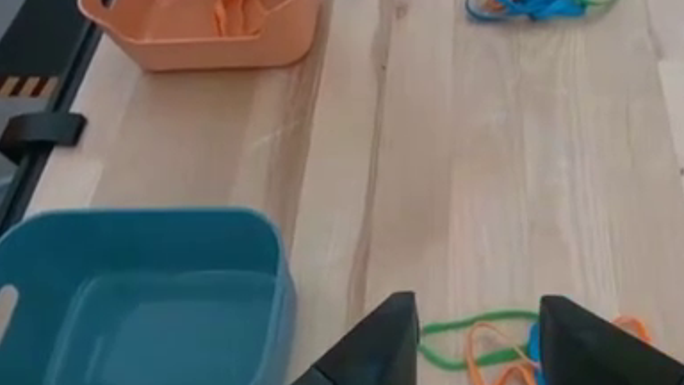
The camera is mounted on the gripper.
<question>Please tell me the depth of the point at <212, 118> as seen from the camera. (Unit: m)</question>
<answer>0.421 metres</answer>
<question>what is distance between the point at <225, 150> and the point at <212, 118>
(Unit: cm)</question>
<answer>3.2 centimetres</answer>
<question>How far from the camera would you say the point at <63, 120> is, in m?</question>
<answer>0.434 metres</answer>
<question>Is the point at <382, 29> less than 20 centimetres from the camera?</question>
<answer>no</answer>
